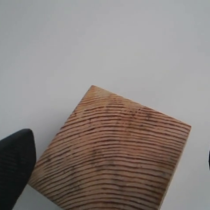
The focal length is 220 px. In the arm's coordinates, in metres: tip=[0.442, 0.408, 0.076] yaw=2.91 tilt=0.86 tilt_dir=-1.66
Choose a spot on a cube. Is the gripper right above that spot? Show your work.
Cube: at (116, 153)
Going straight down, the gripper lands at: (125, 161)
Offset right in the image ~ -0.006 m
Offset up in the image ~ 0.005 m
Image right, in the arm's axes = (cos(yaw), sin(yaw)) = (cos(2.91), sin(2.91)) = (-0.973, 0.230)
Image up, in the arm's axes = (-sin(yaw), cos(yaw)) = (-0.230, -0.973)
Move = offset right * image right + offset up * image up = -0.006 * (-0.973, 0.230) + 0.005 * (-0.230, -0.973) = (0.005, -0.006) m
New position = tip + move = (0.442, 0.408) + (0.005, -0.006) = (0.447, 0.402) m
Length of the move = sqrt(0.005**2 + (-0.006)**2) = 0.008 m
Lined up (within 0.02 m)? 0.008 < 0.02, so yes
